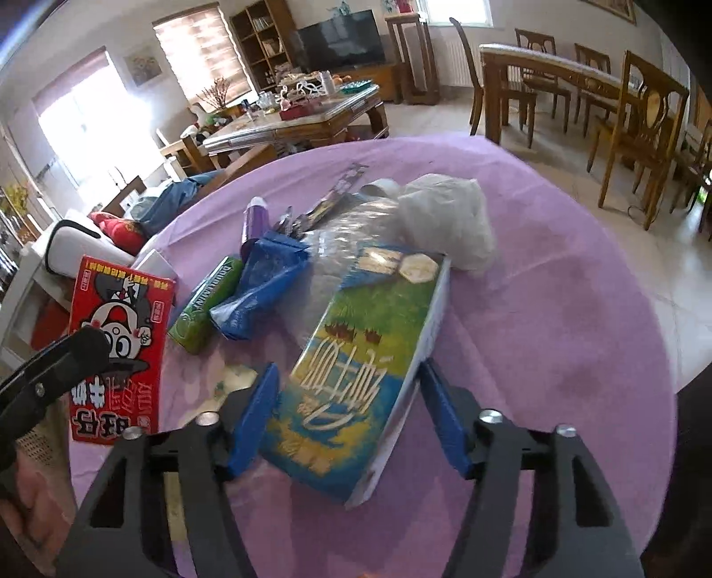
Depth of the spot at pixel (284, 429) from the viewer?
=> about 0.098 m
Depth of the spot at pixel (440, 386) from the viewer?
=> about 0.092 m
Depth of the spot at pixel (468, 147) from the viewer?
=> about 0.232 m
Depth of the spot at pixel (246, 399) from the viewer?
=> about 0.086 m
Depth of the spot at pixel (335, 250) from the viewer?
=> about 0.165 m
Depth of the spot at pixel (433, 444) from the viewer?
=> about 0.107 m
